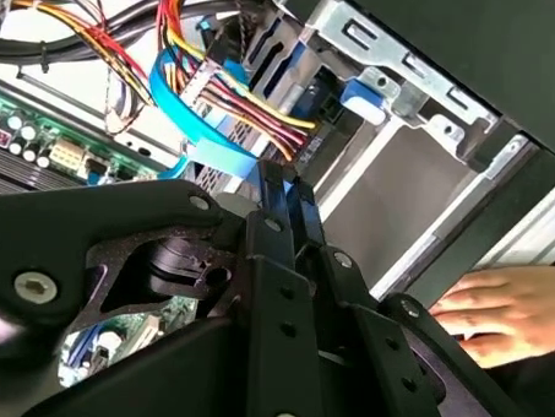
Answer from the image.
Query: How far apart, point to point, are the spot at pixel [276, 69] and the spot at pixel [554, 74]?
(A) 2.2 inches
(B) 1.1 inches
(C) 8.7 inches
(D) 4.4 inches
Result: D
Query: What's the depth of the spot at pixel [98, 140] in this frame?
(A) 21.6 inches
(B) 7.8 inches
(C) 35.8 inches
(D) 13.0 inches
Result: D
Query: From the camera, how far is the spot at pixel [441, 37]?
(A) 6.4 inches
(B) 10.4 inches
Result: A
Query: distance camera the spot at pixel [397, 158]
(A) 11.5 inches
(B) 20.3 inches
(C) 6.5 inches
(D) 3.7 inches
Result: A
Query: How much further from the lens than the spot at pixel [37, 393] is the spot at pixel [276, 69]?
(A) 23.3 inches
(B) 12.2 inches
(C) 6.4 inches
(D) 44.7 inches
Result: C
Query: What distance is the spot at pixel [462, 4] from the camera at?
(A) 6.2 inches
(B) 3.0 inches
(C) 12.7 inches
(D) 1.5 inches
Result: A
